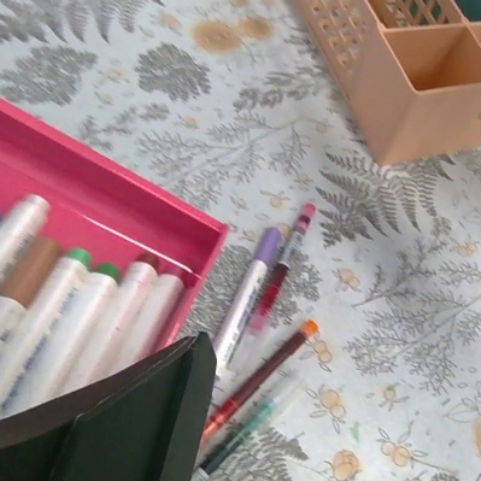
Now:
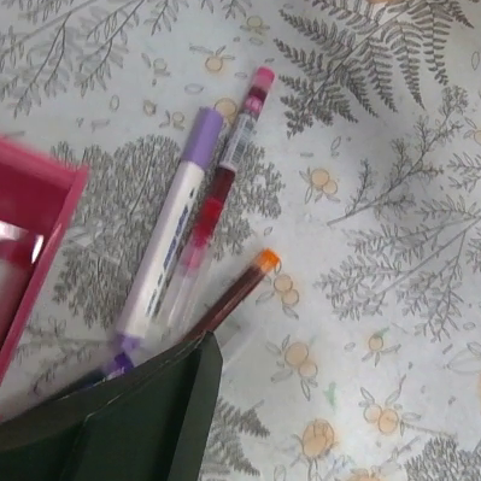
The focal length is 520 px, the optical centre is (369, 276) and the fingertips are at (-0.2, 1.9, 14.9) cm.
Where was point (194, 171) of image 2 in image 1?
[261, 266]
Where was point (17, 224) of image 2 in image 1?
[180, 263]
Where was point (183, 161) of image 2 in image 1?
[254, 260]
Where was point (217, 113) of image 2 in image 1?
[278, 231]
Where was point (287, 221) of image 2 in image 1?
[323, 303]
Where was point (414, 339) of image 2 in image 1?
[419, 392]
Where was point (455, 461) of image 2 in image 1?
out of view
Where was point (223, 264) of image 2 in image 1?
[277, 331]
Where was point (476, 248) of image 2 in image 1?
[464, 328]
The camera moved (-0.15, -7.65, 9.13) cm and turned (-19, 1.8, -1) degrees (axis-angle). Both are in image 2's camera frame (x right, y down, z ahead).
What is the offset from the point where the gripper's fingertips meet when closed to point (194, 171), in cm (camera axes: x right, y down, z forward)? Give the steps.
In image 1: (261, 266)
Lens distortion: small
Corrected for the turn = (261, 266) rotated by (19, -1.8, 1) degrees = (238, 83)
Disparity in y = 83 - 171 = -88 px
Pixels from centre = 83 - 276 = -193 px
Depth = (focal length * move down - pixels from centre * move ahead) / disparity = (520 * (-7.65) - (-193) * 9.13) / (-88) = (-3978 - (-1762.09)) / (-88) = -2215.91 / (-88) = 25.2 cm
Right of the camera = (x - centre x) * depth / focal length = (194 - 369) * 25.2 / 520 = -8.5 cm
Down from the camera = (y - centre y) * depth / focal length = (171 - 276) * 25.2 / 520 = -5.1 cm
From the fingertips = (right, down, depth) - fingertips = (-8.5, -5.1, 25.2) - (-0.2, 1.9, 14.9) = (-8.3, -7.0, 10.3) cm
Between the fingers? no
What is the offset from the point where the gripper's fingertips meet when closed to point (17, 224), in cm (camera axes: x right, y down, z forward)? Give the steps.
In image 1: (180, 263)
Lens distortion: small
Corrected for the turn = (180, 263) rotated by (19, -1.8, 1) degrees = (149, 77)
Disparity in y = 77 - 224 = -147 px
Pixels from centre = 77 - 276 = -199 px
Depth = (focal length * move down - pixels from centre * move ahead) / disparity = (520 * (-7.65) - (-199) * 9.13) / (-147) = (-3978 - (-1816.87)) / (-147) = -2161.13 / (-147) = 14.7 cm
Right of the camera: about -10.1 cm
Down from the camera: about -1.5 cm
From the fingertips = (right, down, depth) - fingertips = (-10.1, -1.5, 14.7) - (-0.2, 1.9, 14.9) = (-9.9, -3.4, -0.2) cm
Between the fingers? no
